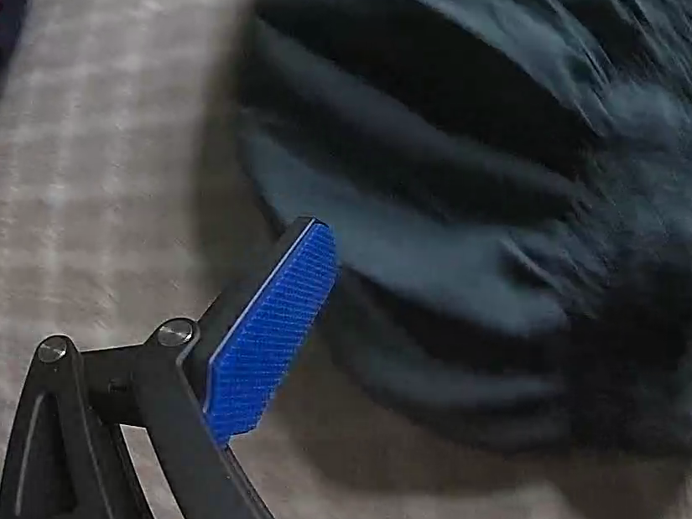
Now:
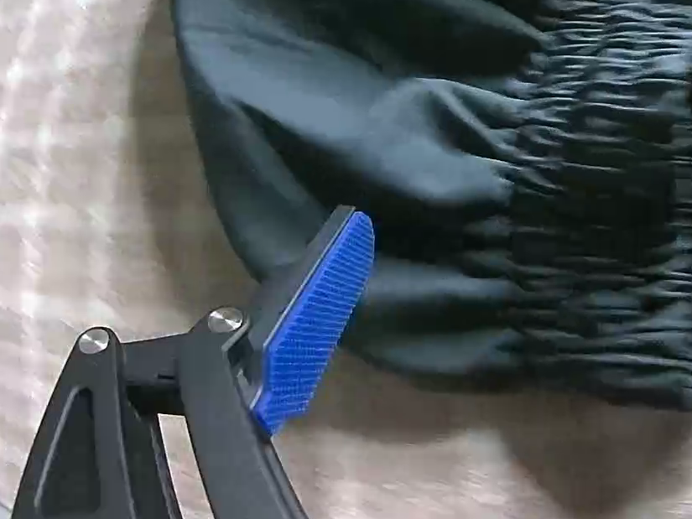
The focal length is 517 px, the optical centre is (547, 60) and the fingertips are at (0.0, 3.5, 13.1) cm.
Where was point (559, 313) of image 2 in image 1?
[603, 396]
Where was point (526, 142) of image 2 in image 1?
[572, 273]
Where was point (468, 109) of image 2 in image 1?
[523, 251]
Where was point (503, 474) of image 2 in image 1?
[560, 517]
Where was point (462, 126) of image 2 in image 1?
[520, 266]
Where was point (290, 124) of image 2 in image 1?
[377, 274]
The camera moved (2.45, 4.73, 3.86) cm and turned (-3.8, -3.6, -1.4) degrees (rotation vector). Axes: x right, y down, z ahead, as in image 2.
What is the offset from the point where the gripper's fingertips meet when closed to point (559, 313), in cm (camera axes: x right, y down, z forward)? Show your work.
In image 1: (603, 396)
Lens distortion: too large to triangulate
Estimated depth ≈ 11.9 cm
Right of the camera ≈ 0.3 cm
Down from the camera ≈ 6.4 cm
From the fingertips = (right, down, depth) - fingertips = (0.3, 6.4, 11.9) - (0.0, 3.5, 13.1) = (0.3, 2.9, -1.2) cm
Would closing now pinch that exact spot? no
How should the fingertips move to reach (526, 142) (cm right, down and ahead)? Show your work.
In image 1: (572, 273)
Lens distortion: too large to triangulate
Estimated depth ≈ 13.4 cm
Right of the camera = (x - centre x) * depth / focal length = (526 - 547) * 13.4 / 517 = -0.5 cm
Down from the camera = (y - centre y) * depth / focal length = (142 - 60) * 13.4 / 517 = 2.1 cm
From the fingertips = (right, down, depth) - fingertips = (-0.5, 2.1, 13.4) - (0.0, 3.5, 13.1) = (-0.5, -1.4, 0.3) cm
Would closing now pinch that exact spot? maybe
